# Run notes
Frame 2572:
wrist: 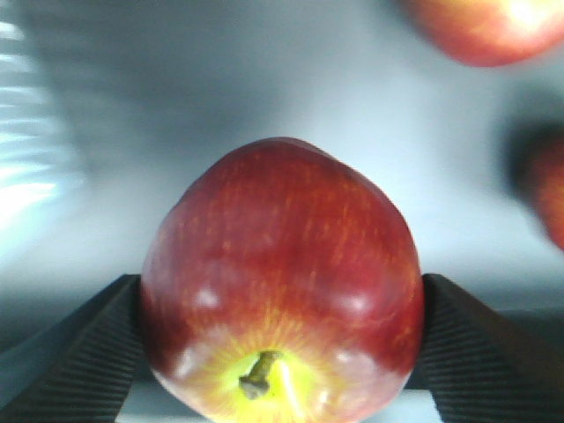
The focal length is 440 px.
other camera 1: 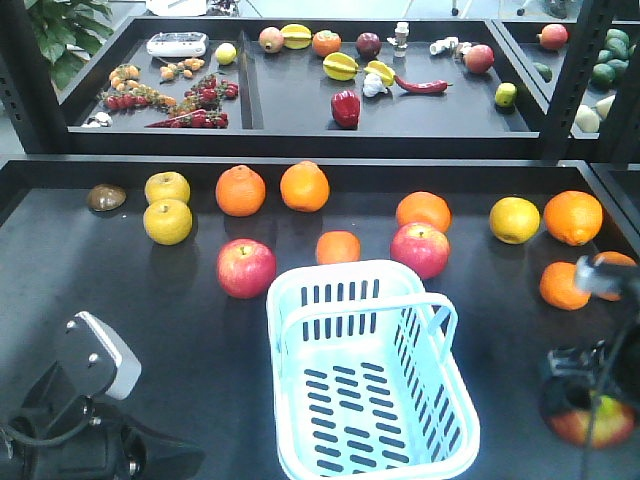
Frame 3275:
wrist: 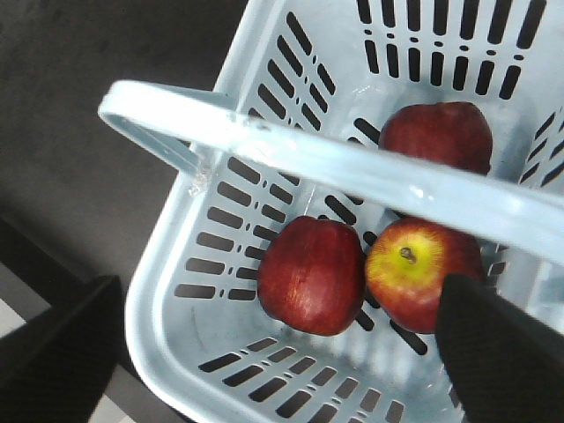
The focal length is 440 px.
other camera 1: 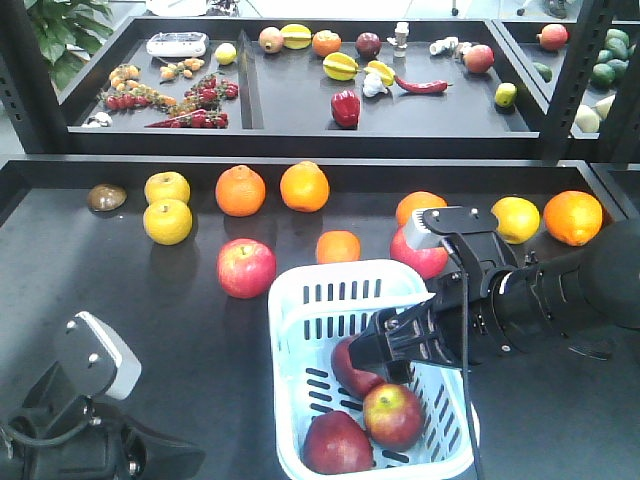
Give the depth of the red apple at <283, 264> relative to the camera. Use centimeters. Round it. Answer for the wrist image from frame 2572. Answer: 9
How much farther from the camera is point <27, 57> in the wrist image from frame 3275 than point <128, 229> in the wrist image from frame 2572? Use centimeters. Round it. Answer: 32
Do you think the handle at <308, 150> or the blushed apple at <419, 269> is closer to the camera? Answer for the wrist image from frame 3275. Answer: handle
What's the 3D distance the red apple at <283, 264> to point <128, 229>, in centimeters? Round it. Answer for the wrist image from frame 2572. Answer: 17
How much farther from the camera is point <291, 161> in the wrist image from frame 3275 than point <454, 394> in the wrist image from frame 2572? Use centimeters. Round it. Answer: 3
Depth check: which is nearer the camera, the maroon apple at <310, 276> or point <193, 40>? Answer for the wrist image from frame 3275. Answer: maroon apple at <310, 276>
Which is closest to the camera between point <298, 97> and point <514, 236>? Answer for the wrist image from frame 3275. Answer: point <514, 236>
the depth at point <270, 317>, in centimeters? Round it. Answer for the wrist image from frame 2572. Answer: 9
